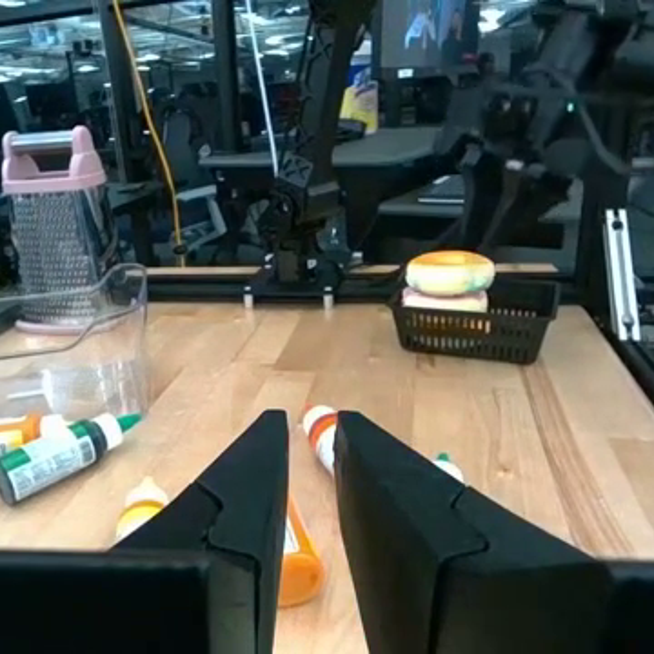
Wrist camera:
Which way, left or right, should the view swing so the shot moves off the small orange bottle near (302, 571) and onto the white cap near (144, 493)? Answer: Left
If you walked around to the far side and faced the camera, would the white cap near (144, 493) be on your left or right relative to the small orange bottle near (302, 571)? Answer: Right
